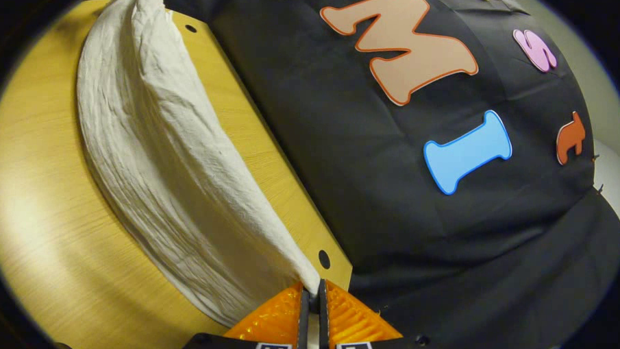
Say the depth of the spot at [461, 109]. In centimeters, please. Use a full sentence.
The spot at [461, 109] has a depth from the camera of 40.7 cm.

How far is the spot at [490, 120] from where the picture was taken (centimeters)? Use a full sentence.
The spot at [490, 120] sits 39.5 cm from the camera.

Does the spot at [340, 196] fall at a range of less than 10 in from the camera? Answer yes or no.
No

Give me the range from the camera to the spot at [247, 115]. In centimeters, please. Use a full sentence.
The distance from the camera to the spot at [247, 115] is 50.9 cm.

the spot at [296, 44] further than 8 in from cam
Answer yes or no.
Yes

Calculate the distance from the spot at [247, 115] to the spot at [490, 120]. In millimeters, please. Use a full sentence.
From the spot at [247, 115] to the spot at [490, 120] it is 613 mm.

